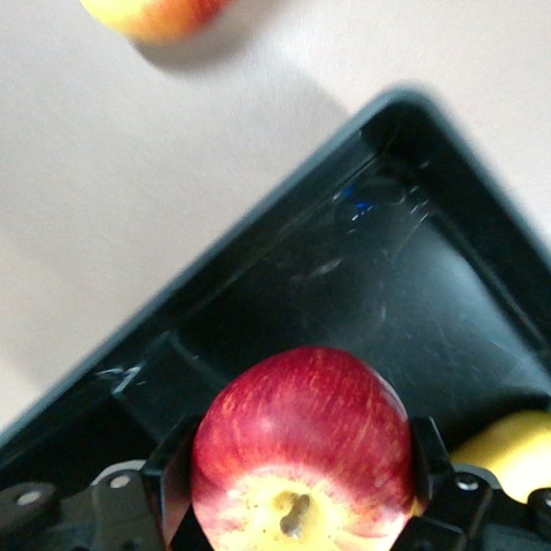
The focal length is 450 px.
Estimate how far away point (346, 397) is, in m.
0.134
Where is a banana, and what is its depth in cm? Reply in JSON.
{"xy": [530, 448], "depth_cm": 22.9}
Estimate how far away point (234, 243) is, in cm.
18.1
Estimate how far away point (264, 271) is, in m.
0.253
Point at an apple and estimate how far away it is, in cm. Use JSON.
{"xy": [301, 465], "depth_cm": 12.5}
